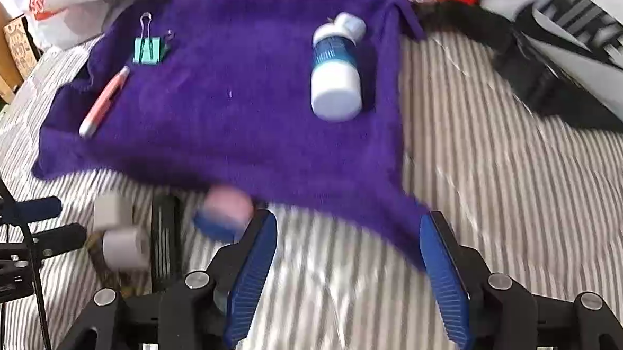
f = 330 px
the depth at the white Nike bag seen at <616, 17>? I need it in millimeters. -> roughly 188mm
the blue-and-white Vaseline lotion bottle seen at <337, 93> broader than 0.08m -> nope
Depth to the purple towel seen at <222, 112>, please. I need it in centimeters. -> roughly 26cm
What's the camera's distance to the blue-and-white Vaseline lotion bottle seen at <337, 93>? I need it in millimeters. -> roughly 223mm
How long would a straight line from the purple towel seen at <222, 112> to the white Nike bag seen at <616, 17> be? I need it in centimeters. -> roughly 34cm
